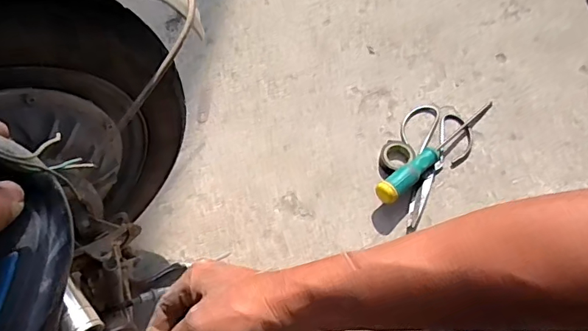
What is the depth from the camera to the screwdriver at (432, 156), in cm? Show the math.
Opposite edges: (375, 192), (491, 105)
Physical size parallel to the image plane ≈ 19.9 cm
Apparent size = √((491 - 375)² + (192 - 105)²) = 145 px
Focal length ≈ 470 px
Depth = focal length × physical size / apparent size = 470 × 19.9 / 145 = 64.5 cm
